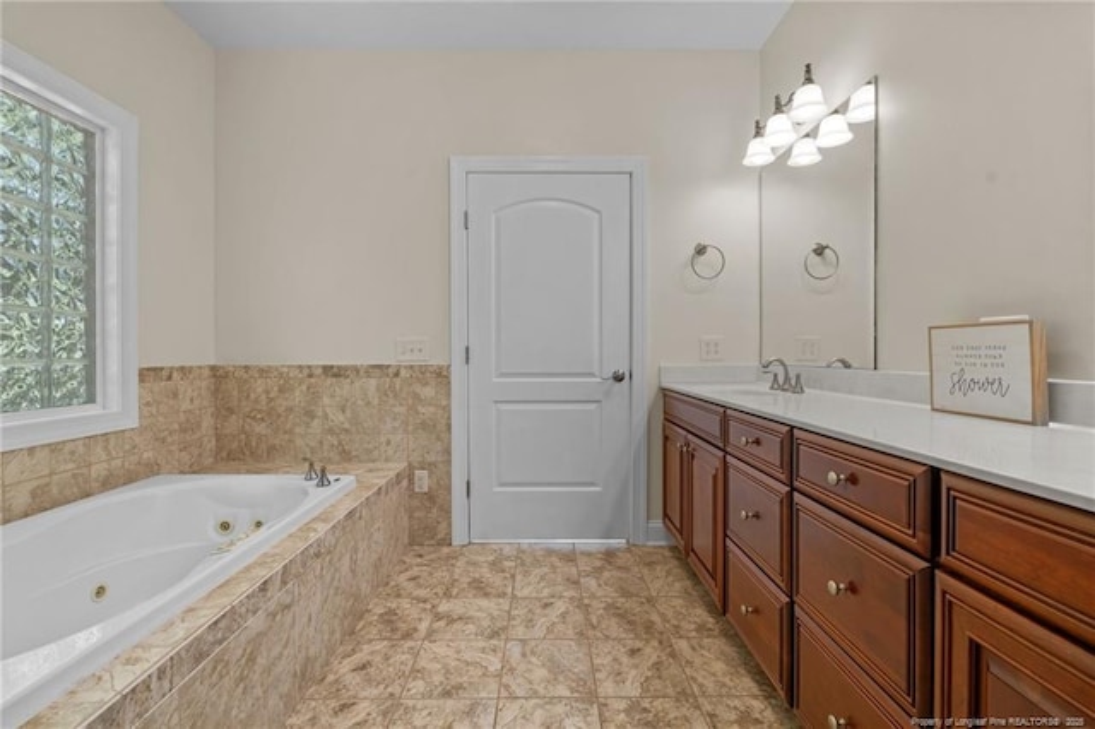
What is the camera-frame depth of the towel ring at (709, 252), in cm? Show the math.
Opposite edges: (707, 243), (707, 280)
True span parallel to the image plane ~ 19.8 cm
Apparent span = 280 - 243 = 37 px
Focal length ~ 500 px
Depth = focal length * true span / apparent span = 500 * 19.8 / 37 = 267.6 cm
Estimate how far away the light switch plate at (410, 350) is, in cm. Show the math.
Opposite edges: (394, 350), (430, 350)
True span parallel to the image plane ~ 18.3 cm
Apparent span = 430 - 394 = 36 px
Depth = focal length * true span / apparent span = 500 * 18.3 / 36 = 254.2 cm
